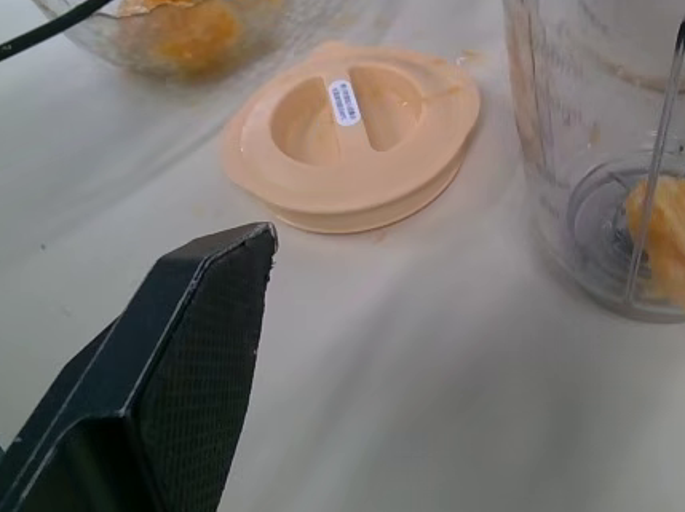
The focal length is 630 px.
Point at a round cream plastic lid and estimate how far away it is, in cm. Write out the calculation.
Position in the image: (352, 139)
Opposite edges: (226, 126), (463, 152)
Apparent size = √((463 − 226)² + (152 − 126)²) = 238 px
Real size ≈ 12.5 cm
Depth = focal length × real size ÷ apparent size = 630 × 12.5 ÷ 238 = 33.1 cm
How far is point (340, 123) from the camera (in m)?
0.31
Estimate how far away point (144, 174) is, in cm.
34.6
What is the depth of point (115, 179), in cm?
34.8
